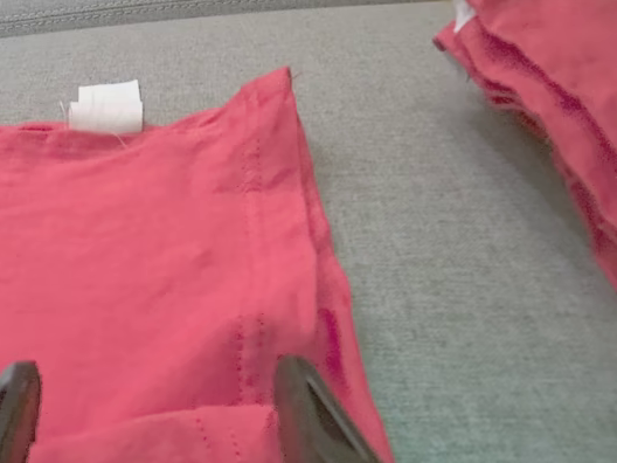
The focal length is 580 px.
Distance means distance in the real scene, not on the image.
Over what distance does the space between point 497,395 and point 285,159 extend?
0.092 metres

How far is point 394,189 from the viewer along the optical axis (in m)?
0.195

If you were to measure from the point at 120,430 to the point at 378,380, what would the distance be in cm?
6.1

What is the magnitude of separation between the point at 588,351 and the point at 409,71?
148 mm

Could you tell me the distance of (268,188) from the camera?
18.3cm

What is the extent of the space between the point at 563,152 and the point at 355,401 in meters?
0.087

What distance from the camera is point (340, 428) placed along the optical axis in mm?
88

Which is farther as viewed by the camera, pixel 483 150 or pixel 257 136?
pixel 483 150

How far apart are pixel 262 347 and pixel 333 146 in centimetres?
10.1

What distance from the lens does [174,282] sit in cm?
15.3

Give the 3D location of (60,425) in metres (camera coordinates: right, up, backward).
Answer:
(-0.053, -0.042, -0.115)

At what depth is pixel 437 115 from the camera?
0.234m

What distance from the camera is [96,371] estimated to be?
0.128m

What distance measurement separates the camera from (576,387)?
145 mm

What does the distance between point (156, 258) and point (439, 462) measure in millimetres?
87

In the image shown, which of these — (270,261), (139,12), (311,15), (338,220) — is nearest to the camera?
(270,261)

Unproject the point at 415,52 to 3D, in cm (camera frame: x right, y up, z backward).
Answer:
(4.3, 7.6, -28.5)

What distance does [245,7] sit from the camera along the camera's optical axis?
1.625 feet

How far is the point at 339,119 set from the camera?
0.226 metres

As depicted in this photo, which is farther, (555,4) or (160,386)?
(555,4)

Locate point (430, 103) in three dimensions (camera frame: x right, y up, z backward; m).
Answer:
(0.042, 0.046, -0.242)

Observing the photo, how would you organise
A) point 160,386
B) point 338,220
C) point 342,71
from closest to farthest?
point 160,386
point 338,220
point 342,71

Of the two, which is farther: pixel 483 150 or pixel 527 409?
pixel 483 150
